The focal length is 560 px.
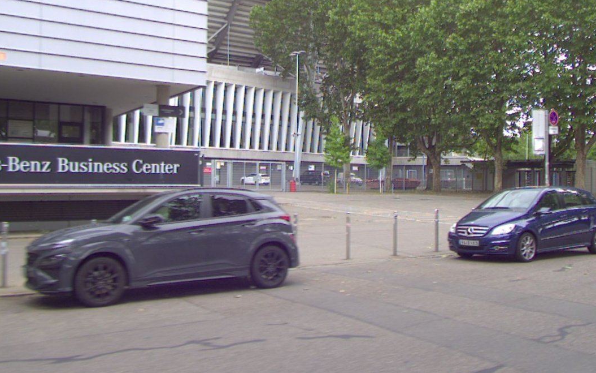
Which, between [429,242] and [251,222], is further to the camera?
[429,242]

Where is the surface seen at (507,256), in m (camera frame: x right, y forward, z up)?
(4.47, 12.10, -1.44)

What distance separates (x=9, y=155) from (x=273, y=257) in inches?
348

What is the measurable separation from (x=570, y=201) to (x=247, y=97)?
60498 millimetres

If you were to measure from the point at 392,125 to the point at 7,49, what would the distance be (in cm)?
4793

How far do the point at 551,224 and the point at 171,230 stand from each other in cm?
880

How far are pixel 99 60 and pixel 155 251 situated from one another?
9046 mm

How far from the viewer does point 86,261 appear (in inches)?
291

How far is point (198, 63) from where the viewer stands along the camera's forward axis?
54.3 ft

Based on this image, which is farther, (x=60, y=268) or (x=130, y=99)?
(x=130, y=99)

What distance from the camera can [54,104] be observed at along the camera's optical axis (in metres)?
23.3

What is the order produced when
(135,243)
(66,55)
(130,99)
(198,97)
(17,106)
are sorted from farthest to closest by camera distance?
(198,97)
(17,106)
(130,99)
(66,55)
(135,243)

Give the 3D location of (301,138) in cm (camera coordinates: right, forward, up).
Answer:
(48, 7930, 661)

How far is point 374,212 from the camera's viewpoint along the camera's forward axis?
23.7 m

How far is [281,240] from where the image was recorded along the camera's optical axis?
8938 mm

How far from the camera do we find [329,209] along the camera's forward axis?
1001 inches

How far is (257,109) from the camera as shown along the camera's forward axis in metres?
71.9

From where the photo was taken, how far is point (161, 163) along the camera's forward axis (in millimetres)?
16134

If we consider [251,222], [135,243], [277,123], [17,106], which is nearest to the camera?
[135,243]

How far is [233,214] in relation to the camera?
338 inches

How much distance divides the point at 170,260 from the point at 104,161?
8.22m

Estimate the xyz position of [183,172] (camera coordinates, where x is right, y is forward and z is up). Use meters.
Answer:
(-3.41, 16.48, 0.41)

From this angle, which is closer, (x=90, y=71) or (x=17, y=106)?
(x=90, y=71)
